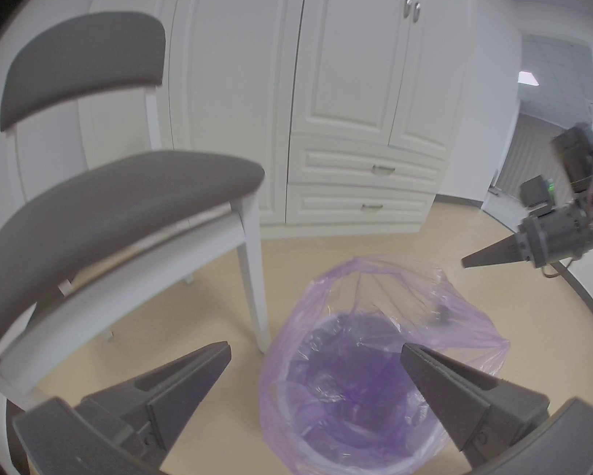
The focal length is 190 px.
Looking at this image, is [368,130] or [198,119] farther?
[368,130]

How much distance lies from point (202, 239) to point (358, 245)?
2.545 ft

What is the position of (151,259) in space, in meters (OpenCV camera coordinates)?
(-0.127, 0.017, 0.142)

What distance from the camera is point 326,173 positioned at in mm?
710

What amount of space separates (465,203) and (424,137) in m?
1.760

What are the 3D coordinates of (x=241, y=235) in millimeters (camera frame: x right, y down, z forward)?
(-67, -2, 226)

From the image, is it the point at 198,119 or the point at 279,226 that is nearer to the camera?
the point at 198,119

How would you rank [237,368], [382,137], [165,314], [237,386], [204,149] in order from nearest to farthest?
[237,386] → [237,368] → [165,314] → [204,149] → [382,137]

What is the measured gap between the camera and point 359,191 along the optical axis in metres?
0.781

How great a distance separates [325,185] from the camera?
745 mm

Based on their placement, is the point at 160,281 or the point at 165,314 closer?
the point at 160,281

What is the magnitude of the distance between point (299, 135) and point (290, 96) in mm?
134

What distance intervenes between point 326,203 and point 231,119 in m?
0.481

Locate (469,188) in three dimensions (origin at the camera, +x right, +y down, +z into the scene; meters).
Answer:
(1.856, -0.575, 1.530)

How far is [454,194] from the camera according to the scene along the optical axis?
154.4 cm

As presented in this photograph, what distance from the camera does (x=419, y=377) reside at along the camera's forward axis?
60mm

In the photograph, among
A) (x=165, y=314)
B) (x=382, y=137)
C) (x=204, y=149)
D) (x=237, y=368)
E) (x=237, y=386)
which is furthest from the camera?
(x=382, y=137)

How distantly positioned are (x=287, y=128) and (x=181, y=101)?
1.188 feet

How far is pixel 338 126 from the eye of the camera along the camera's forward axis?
2.031 feet

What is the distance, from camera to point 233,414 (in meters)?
0.292

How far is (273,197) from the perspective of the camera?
739 mm

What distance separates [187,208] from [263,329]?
303 mm

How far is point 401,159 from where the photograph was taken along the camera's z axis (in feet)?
2.351
